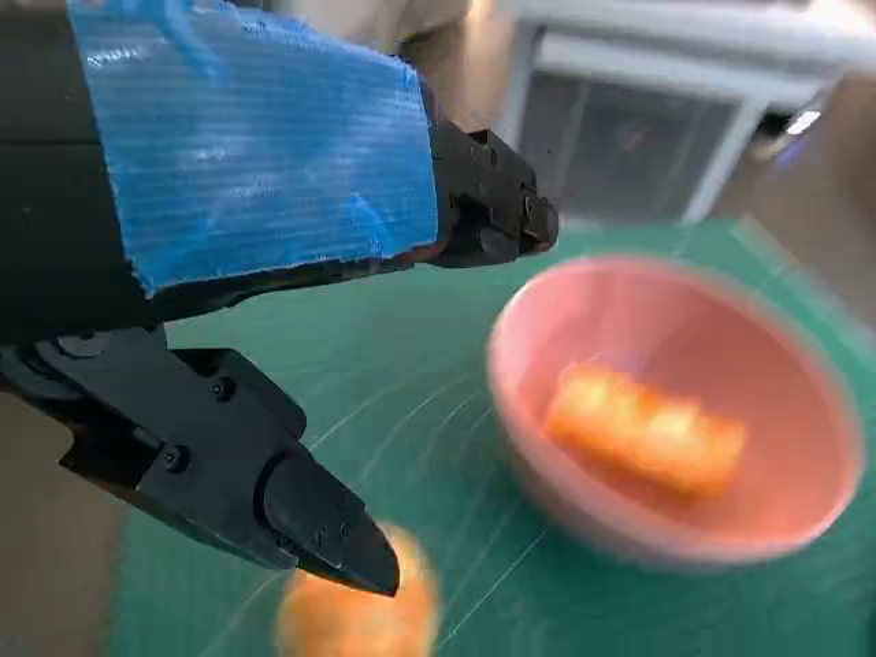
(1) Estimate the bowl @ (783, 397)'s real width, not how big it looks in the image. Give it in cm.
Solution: 18.9
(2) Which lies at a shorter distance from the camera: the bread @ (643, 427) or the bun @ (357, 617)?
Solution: bun
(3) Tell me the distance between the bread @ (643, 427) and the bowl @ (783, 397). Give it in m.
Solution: 0.101
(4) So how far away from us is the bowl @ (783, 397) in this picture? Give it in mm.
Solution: 321
